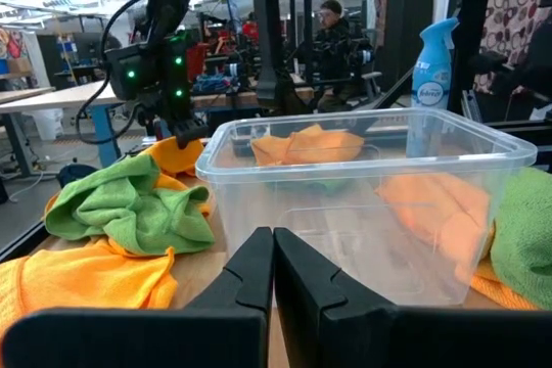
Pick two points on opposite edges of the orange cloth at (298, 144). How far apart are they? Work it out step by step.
True size ≈ 13.4 cm
Opposite edges: (251, 147), (363, 141)
Size in the image = √((363 − 251)² + (147 − 141)²) = 112 px
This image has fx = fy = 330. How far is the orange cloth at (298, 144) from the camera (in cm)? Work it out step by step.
Depth = focal length × true size ÷ size in the image = 330 × 13.4 ÷ 112 = 39.5 cm
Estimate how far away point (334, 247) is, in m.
0.28
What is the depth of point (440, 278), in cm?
28.6
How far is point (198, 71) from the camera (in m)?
2.27
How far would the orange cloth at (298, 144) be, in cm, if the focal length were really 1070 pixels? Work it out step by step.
Depth = focal length × true size ÷ size in the image = 1070 × 13.4 ÷ 112 = 128.0 cm
